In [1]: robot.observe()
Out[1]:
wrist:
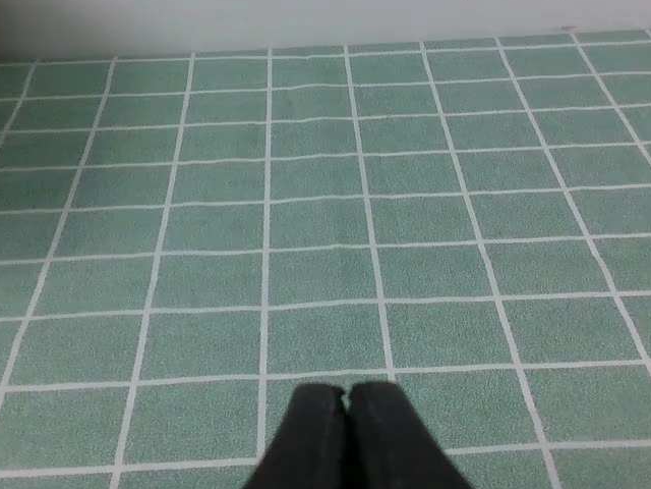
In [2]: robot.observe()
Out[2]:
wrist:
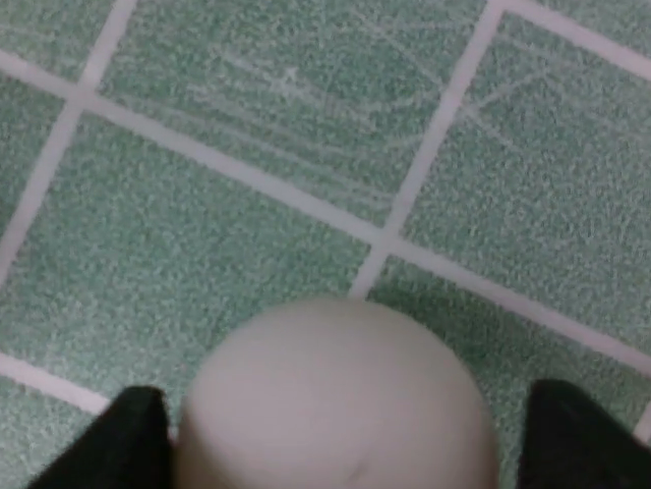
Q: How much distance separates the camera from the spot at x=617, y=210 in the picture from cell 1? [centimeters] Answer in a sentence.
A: The estimated depth of the spot at x=617, y=210 in the picture from cell 1 from the camera is 43.0cm.
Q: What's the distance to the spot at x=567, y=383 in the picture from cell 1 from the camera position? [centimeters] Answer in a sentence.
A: The camera is separated from the spot at x=567, y=383 in the picture from cell 1 by 34.1cm.
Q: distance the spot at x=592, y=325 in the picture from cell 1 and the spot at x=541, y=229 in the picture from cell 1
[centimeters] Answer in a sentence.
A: In the real scene, the spot at x=592, y=325 in the picture from cell 1 and the spot at x=541, y=229 in the picture from cell 1 are separated by 6.6cm, point to point.
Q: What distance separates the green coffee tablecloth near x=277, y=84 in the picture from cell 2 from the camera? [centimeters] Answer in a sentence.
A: In camera coordinates, the green coffee tablecloth near x=277, y=84 in the picture from cell 2 has a depth of 13.4cm.
